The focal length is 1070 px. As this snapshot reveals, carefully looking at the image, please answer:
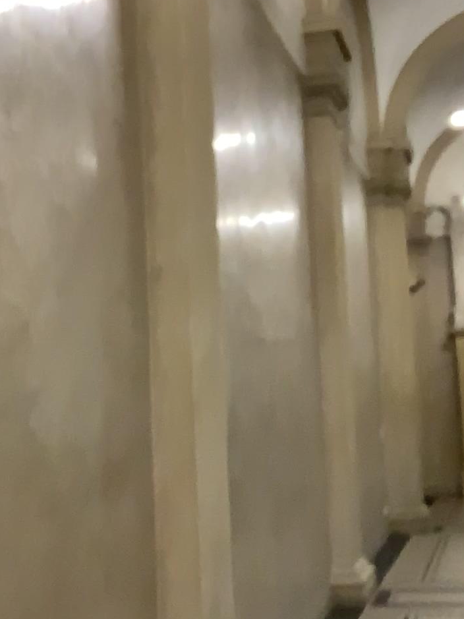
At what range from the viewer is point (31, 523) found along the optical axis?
326cm

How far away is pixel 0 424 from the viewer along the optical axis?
3116mm

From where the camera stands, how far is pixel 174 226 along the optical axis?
14.7 ft

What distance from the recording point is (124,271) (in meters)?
4.18

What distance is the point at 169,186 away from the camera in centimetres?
446

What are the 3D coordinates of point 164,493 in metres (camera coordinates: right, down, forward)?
(-0.27, 0.74, 4.36)

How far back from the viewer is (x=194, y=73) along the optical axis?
15.1 ft

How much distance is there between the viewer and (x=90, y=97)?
3946 millimetres

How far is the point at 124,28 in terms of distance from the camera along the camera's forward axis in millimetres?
4339

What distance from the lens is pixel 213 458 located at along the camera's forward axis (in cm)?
463
